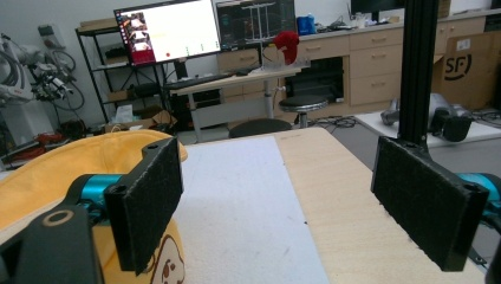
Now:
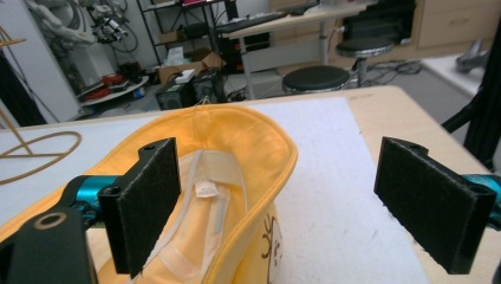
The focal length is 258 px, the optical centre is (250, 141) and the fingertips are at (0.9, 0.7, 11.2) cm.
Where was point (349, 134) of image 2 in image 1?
[273, 166]
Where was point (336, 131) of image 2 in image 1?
[261, 165]
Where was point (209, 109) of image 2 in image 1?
[118, 136]
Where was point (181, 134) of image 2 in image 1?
[86, 163]
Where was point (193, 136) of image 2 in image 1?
[99, 164]
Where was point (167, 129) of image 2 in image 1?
[69, 158]
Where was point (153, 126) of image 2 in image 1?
[51, 154]
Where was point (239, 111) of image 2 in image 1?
[147, 135]
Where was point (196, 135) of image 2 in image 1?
[103, 163]
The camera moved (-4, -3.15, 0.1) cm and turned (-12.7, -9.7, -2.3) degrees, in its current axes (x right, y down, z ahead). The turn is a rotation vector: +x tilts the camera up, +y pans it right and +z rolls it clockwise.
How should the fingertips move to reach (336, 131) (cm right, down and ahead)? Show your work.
Match in image 1: (261, 165)
Lens distortion: small
Corrected for the turn = (261, 165) rotated by (12.7, 9.7, 2.3) degrees = (306, 109)
Shift in x = 306 − 336 = -30 px
Pixels from centre = 306 − 250 = 56 px
Depth = (focal length × move right − pixels from centre × move ahead) / shift = (258 × (-4) − 56 × 0.1) / (-30) = (-1032 − 5.6) / (-30) = -1037.6 / (-30) = 34.6 cm
Right of the camera = (x − centre x) × depth / focal length = (336 − 250) × 34.6 / 258 = 11.5 cm
Down from the camera = (y − centre y) × depth / focal length = (131 − 141) × 34.6 / 258 = -1.3 cm
Offset = (right, down, depth) − fingertips = (11.5, -1.3, 34.6) − (0.9, 0.7, 11.2) = (10.6, -2.0, 23.4) cm
Would closing now pinch that exact spot? no
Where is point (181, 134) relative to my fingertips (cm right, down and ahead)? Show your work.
Match in image 1: (86, 163)
Lens distortion: small
Corrected for the turn = (86, 163) rotated by (12.7, 9.7, 2.3) degrees = (141, 101)
Shift in x = 141 − 181 = -40 px
Pixels from centre = 141 − 250 = -109 px
Depth = (focal length × move right − pixels from centre × move ahead) / shift = (258 × (-4) − (-109) × 0.1) / (-40) = (-1032 − (-10.9)) / (-40) = -1021.1 / (-40) = 25.5 cm
Right of the camera = (x − centre x) × depth / focal length = (181 − 250) × 25.5 / 258 = -6.8 cm
Down from the camera = (y − centre y) × depth / focal length = (134 − 141) × 25.5 / 258 = -0.7 cm
Offset = (right, down, depth) − fingertips = (-6.8, -0.7, 25.5) − (0.9, 0.7, 11.2) = (-7.7, -1.4, 14.3) cm
Would closing now pinch that exact spot? no
